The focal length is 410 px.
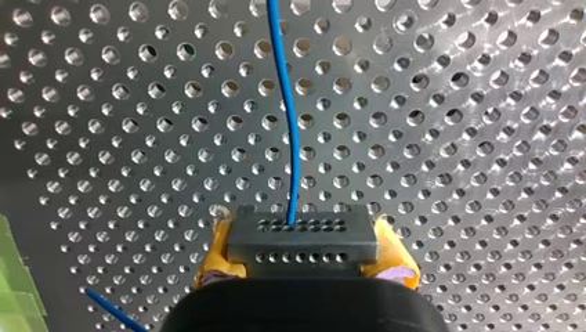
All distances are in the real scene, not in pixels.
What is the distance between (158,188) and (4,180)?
9.7cm

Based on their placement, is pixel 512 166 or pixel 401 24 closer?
pixel 401 24

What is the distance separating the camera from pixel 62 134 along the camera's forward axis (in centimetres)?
24.3

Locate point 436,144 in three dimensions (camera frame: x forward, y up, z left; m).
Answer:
(0.237, 0.019, -0.080)

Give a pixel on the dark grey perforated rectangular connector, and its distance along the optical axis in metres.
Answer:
(301, 238), 0.115 metres

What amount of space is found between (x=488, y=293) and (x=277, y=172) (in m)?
0.177

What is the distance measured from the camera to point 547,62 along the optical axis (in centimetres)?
21.1

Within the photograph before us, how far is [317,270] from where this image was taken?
11.7cm

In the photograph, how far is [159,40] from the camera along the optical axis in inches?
8.36

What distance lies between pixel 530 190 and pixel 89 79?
26.1 cm

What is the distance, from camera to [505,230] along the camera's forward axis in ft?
0.883

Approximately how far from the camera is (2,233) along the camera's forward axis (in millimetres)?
285

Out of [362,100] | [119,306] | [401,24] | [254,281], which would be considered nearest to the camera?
[254,281]

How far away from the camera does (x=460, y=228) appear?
0.267 m

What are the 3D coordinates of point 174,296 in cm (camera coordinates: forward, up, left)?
(31.1, -8.9, 8.9)

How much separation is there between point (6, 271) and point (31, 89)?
155 millimetres

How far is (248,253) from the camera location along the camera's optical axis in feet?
0.377

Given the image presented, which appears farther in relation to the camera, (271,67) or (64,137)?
(64,137)
